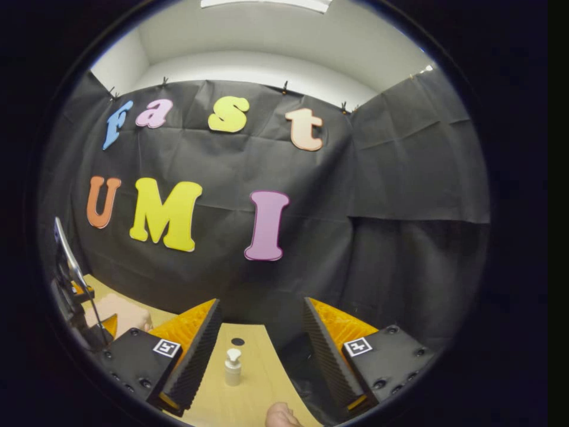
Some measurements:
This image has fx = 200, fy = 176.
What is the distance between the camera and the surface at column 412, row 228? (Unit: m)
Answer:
0.660
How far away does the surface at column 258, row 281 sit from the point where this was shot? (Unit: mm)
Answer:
752
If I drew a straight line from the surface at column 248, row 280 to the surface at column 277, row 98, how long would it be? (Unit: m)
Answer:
1.051
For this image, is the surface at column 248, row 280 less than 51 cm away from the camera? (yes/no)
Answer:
no
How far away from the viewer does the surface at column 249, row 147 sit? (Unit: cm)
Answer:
81.1
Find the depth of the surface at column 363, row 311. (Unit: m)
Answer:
0.738
